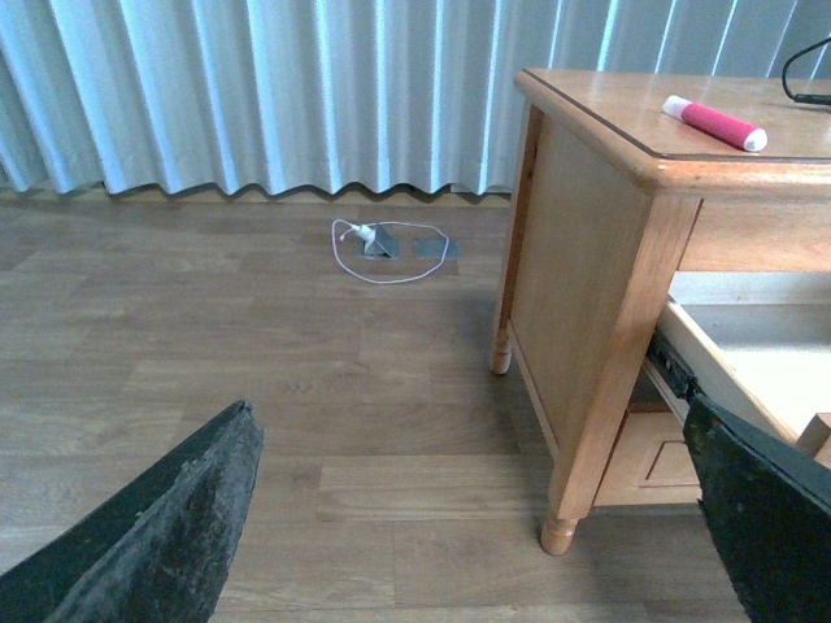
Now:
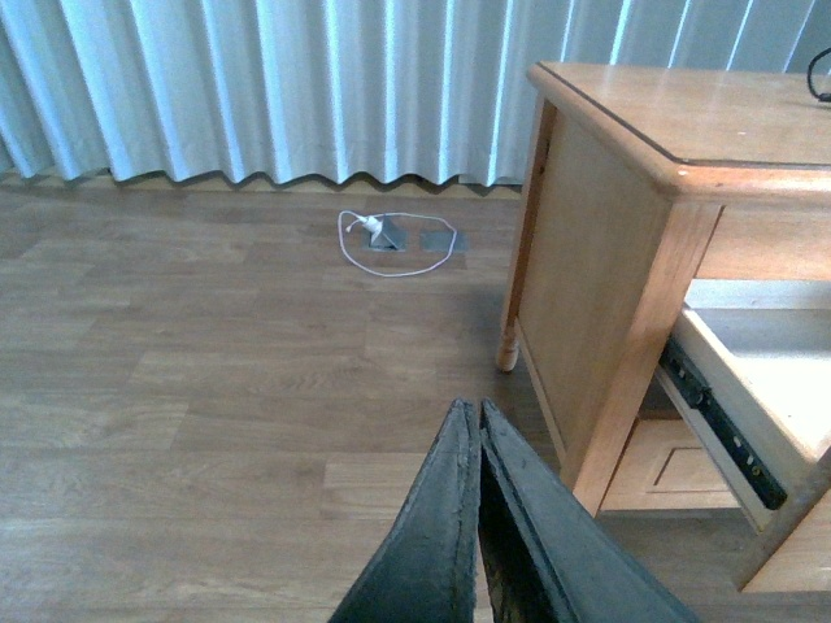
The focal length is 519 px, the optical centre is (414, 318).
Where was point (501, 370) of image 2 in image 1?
[495, 373]
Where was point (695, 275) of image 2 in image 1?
[678, 268]
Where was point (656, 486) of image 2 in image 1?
[647, 480]
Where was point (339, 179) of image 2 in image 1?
[332, 190]
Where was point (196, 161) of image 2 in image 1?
[190, 174]
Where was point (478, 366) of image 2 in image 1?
[472, 370]
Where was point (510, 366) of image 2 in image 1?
[504, 369]
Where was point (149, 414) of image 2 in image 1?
[145, 422]
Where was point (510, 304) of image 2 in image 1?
[502, 307]
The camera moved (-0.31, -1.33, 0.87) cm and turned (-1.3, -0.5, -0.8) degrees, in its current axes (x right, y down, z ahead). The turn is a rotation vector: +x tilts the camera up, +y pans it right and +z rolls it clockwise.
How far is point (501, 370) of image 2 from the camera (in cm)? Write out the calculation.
In image 1: (495, 373)
Lens distortion: small
Without the rotation = (495, 373) rotated by (1.3, 0.5, 0.8) degrees = (499, 362)
Shift in y = 362 - 370 = -8 px, too small to triangulate
Depth ≈ 94.5 cm
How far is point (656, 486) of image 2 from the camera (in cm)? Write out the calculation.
In image 1: (647, 480)
Lens distortion: small
Without the rotation = (647, 480) rotated by (1.3, 0.5, 0.8) degrees = (649, 471)
Shift in y = 471 - 486 = -15 px
Pixels from centre = 471 - 318 = 153 px
Depth = (focal length × move down - pixels from centre × move ahead) / shift = (519 × (-1.33) - 153 × 0.87) / (-15) = (-690.27 - 133.11) / (-15) = -823.38 / (-15) = 54.9 cm
